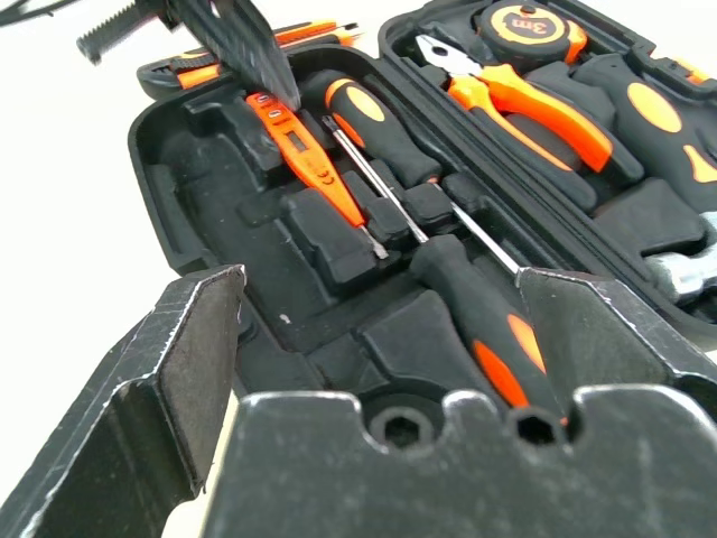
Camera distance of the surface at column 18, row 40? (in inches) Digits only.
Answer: 11.8
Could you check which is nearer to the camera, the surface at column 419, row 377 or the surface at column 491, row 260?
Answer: surface at column 419, row 377
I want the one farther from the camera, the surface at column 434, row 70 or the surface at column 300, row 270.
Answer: surface at column 434, row 70
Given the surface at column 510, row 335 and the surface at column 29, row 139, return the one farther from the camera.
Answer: surface at column 29, row 139
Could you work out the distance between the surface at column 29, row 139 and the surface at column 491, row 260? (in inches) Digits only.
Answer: 10.3
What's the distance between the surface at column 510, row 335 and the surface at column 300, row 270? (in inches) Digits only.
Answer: 3.7
